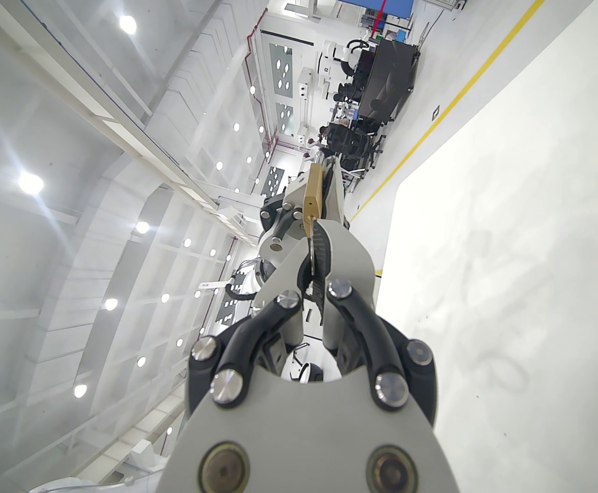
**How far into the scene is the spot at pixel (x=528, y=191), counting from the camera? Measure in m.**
Its depth is about 0.242m.

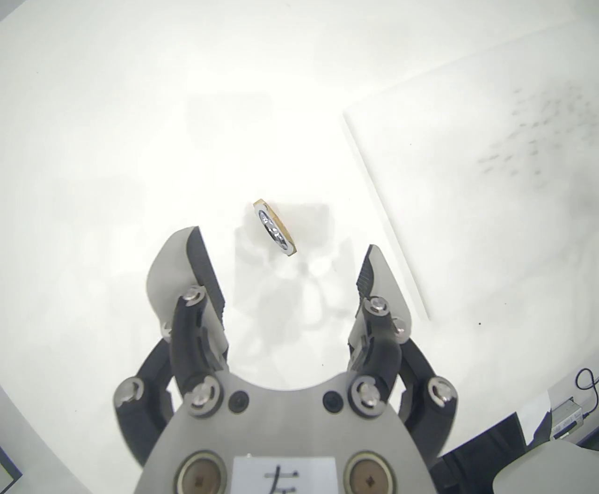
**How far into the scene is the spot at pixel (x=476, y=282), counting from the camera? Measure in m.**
Its depth is about 0.197m.

